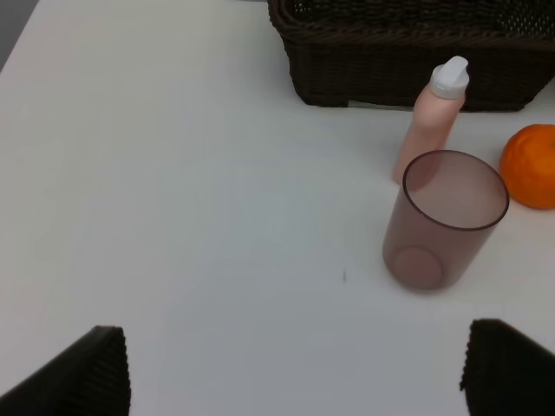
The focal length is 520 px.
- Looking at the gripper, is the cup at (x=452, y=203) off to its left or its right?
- Right.
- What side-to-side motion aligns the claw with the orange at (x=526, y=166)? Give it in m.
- 0.199 metres right, roughly.
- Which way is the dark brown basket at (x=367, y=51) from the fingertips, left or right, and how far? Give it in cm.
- My estimate is 7.2 centimetres right.
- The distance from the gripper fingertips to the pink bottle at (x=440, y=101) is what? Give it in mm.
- My estimate: 323 millimetres.
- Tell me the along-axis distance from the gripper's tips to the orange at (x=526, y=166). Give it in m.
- About 0.312 metres.
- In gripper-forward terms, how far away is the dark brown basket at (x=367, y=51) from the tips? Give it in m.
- Around 0.372 metres forward.
